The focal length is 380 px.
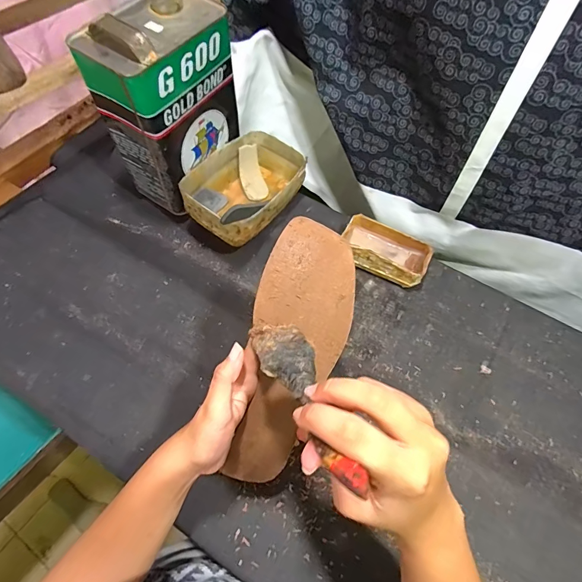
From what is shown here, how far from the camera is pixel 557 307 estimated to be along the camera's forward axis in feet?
2.522

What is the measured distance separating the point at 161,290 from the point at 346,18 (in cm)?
49.6

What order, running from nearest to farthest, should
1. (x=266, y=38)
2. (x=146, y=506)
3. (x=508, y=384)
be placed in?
(x=146, y=506), (x=508, y=384), (x=266, y=38)

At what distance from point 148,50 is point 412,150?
0.424 metres

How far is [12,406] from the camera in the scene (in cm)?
72.3

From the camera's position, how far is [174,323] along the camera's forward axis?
509mm

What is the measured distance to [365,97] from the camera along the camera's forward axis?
610 mm

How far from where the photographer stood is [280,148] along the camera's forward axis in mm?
606

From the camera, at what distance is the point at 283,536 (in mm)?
399

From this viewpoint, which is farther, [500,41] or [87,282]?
[87,282]

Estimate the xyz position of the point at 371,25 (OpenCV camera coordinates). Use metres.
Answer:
(0.116, -0.383, 0.534)

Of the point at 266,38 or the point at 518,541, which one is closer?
the point at 518,541

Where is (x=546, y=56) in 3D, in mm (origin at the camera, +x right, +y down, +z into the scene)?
(307, -282, 441)

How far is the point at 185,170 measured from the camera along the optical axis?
534 mm

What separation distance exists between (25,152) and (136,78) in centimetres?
35.8

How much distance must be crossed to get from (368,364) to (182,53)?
0.443 meters

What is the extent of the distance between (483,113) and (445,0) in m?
0.149

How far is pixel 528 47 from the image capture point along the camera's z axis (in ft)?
1.445

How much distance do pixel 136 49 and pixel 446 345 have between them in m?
0.513

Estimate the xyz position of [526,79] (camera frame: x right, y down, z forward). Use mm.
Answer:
(298, -268, 466)

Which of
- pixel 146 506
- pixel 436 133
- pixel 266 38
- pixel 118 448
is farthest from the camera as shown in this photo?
pixel 266 38

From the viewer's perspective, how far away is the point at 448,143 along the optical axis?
0.571 meters
